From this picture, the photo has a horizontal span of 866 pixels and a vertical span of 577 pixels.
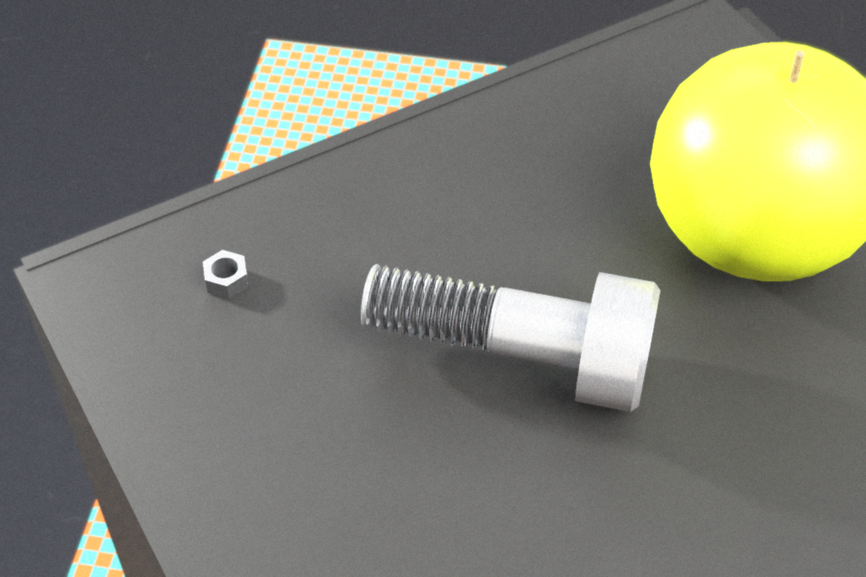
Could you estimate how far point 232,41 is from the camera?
1.93 metres

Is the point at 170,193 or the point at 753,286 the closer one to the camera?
the point at 753,286

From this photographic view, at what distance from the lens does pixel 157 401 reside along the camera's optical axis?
42.6 centimetres

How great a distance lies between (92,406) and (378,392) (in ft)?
0.28

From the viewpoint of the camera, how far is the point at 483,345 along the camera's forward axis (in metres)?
0.42

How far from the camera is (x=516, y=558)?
393mm

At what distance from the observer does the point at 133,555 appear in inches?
19.50

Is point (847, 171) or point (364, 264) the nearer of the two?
point (847, 171)

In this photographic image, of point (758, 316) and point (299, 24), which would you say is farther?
point (299, 24)

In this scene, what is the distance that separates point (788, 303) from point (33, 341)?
1.29m

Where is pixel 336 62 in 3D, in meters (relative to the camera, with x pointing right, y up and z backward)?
(-0.068, 0.159, -1.010)

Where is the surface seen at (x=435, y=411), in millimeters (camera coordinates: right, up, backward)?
(1, -36, -423)

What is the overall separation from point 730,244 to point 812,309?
0.04 meters

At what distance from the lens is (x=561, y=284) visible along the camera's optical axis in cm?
45.4

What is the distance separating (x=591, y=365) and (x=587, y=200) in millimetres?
93

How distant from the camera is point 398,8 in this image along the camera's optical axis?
6.450 feet

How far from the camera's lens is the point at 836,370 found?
432 millimetres
